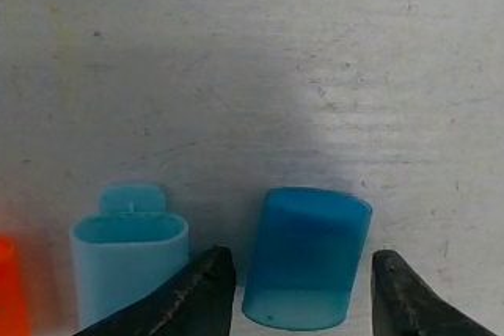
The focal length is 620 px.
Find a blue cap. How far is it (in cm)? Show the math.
Location: (313, 230)
Opposite edges: (290, 329), (322, 190)
Size in pixels = √((322 - 290)² + (329 - 190)²) = 143 px
True size ≈ 3.6 cm
Depth = focal length × true size / size in pixels = 620 × 3.6 / 143 = 15.6 cm
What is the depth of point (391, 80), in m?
0.141
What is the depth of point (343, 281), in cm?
15.1
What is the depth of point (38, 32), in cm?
11.8
